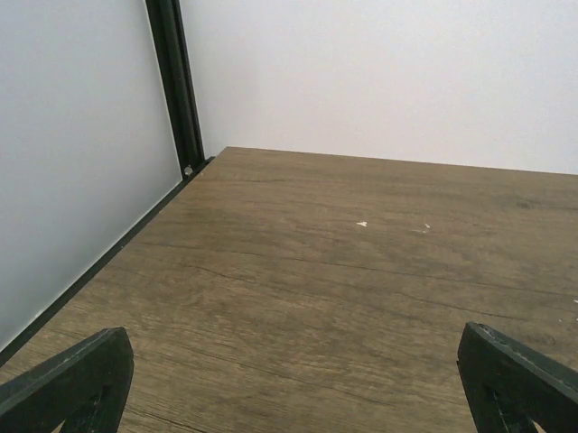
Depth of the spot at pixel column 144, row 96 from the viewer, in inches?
That's 17.2 in.

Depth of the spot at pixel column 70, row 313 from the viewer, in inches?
Its depth is about 10.4 in.

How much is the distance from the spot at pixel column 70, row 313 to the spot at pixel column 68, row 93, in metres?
Around 0.206 m, point to point.

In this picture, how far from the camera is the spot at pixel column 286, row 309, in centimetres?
It's about 26.4 cm away.

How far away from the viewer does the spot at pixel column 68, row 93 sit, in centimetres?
The spot at pixel column 68, row 93 sits about 33.0 cm away.

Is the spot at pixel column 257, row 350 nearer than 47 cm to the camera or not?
Yes.

